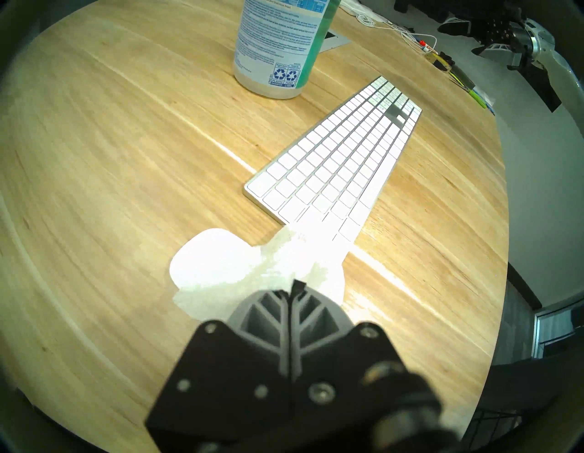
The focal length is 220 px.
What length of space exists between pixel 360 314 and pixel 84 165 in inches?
11.19

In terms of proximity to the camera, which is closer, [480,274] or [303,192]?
[303,192]

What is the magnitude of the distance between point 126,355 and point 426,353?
0.253 m

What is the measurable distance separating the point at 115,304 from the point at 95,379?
5.5 centimetres

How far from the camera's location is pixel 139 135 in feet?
0.661

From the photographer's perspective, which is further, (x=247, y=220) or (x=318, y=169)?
(x=318, y=169)

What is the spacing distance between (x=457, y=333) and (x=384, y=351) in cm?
22.7

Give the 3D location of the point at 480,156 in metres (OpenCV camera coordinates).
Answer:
(0.429, -0.155, 0.436)

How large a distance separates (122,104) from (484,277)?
1.641 ft

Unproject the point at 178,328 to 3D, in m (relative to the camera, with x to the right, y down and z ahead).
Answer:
(-0.079, 0.072, 0.146)

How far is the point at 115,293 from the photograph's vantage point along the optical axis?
14.1cm

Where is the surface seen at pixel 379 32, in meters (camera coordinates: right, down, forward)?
(0.310, -0.666, 0.654)

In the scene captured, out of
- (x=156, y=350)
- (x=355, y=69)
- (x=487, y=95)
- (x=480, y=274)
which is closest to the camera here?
(x=156, y=350)

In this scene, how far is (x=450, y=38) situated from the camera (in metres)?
0.802

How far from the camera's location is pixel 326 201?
225 millimetres

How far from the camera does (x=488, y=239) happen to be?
1.002ft

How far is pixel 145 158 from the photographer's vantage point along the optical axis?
0.193 meters

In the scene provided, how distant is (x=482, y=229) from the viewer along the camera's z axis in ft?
1.016

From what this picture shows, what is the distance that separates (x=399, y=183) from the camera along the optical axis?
28.8 cm

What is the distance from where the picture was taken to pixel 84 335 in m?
0.122

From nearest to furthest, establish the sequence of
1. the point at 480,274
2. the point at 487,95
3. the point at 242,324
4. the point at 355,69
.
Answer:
the point at 242,324 < the point at 480,274 < the point at 355,69 < the point at 487,95

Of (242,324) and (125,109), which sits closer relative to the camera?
(242,324)

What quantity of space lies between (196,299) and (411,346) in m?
0.194
